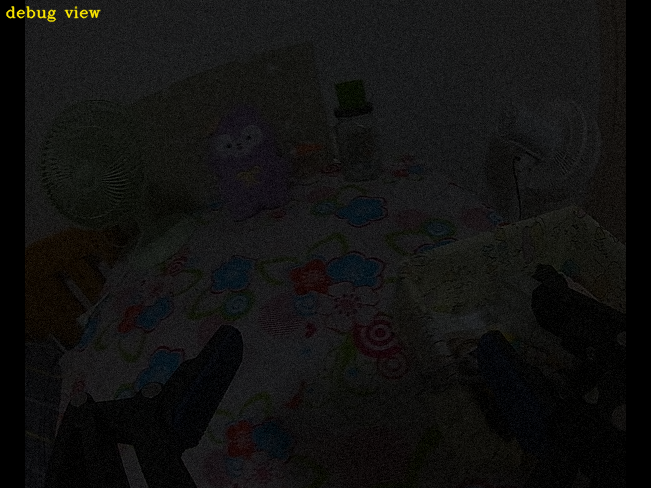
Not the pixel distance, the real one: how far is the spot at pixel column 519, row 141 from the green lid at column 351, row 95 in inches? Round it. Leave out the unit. 17
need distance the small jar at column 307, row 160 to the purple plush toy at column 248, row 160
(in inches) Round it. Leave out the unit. 5
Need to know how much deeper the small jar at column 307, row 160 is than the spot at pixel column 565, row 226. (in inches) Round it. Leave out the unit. 14
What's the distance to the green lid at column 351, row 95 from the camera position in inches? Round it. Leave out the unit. 18
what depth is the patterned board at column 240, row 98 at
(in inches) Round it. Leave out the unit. 21
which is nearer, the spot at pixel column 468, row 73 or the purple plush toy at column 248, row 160 purple plush toy at column 248, row 160
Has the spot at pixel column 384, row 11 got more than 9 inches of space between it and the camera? yes
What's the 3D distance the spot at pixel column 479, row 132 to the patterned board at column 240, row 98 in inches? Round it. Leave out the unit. 24
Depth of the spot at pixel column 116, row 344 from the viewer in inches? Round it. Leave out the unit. 13
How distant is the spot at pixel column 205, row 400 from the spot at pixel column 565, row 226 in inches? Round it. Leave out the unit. 12
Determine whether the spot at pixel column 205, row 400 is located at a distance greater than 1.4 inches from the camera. yes
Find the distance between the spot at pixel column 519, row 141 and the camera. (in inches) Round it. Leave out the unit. 22
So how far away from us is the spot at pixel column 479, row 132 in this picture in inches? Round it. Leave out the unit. 27
